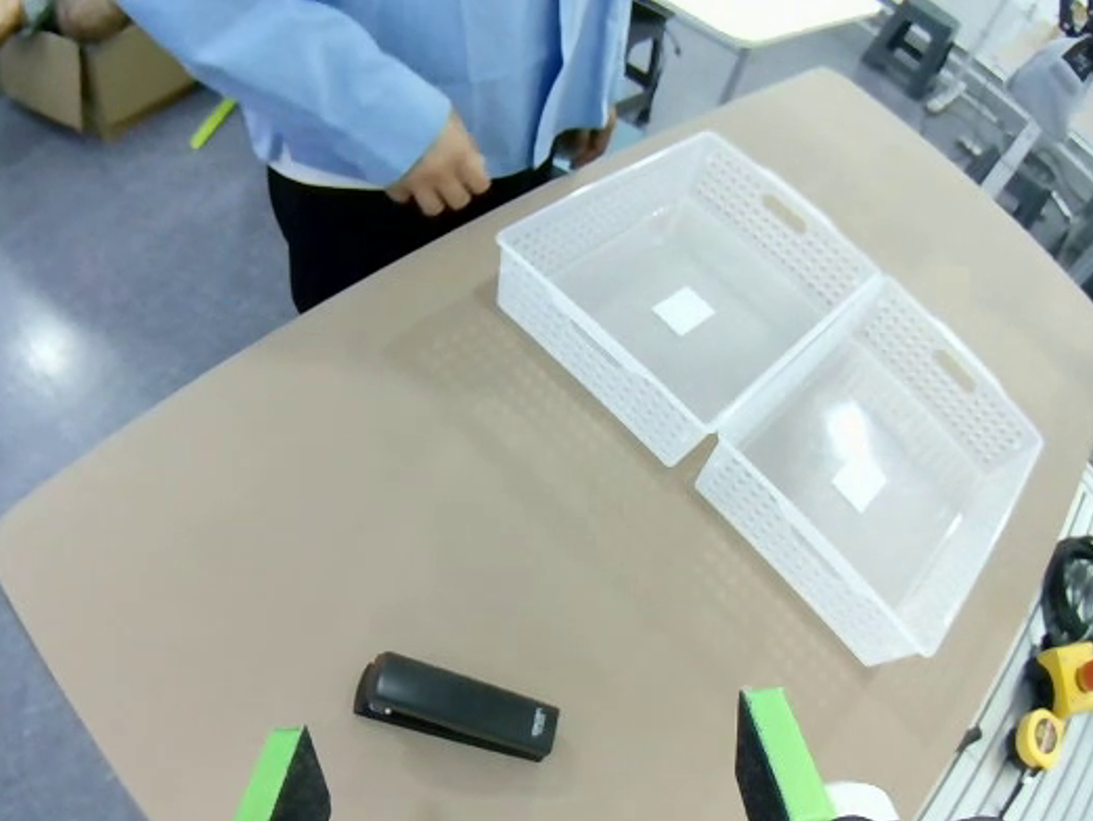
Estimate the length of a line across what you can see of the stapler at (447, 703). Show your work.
Real span ≈ 11.5 cm
Opposite edges: (361, 680), (553, 732)
Span in pixels = √((553 - 361)² + (732 - 680)²) = 199 px
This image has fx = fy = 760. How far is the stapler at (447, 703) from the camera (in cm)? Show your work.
Depth = focal length × real span / span in pixels = 760 × 11.5 / 199 = 43.9 cm
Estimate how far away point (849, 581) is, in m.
0.460
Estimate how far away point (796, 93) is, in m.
0.841
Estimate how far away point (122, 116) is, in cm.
184.0
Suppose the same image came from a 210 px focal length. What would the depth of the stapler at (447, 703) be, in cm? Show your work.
Depth = focal length × real span / span in pixels = 210 × 11.5 / 199 = 12.1 cm
